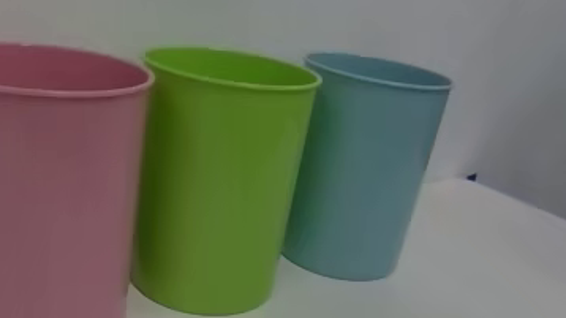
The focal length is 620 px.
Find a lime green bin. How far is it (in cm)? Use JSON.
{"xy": [222, 155], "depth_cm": 50.4}
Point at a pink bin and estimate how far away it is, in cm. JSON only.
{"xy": [37, 179], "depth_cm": 40.4}
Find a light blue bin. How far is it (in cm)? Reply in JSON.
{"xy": [369, 144], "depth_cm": 59.9}
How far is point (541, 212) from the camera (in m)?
0.938
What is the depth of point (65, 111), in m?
0.390
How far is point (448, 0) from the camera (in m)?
0.836
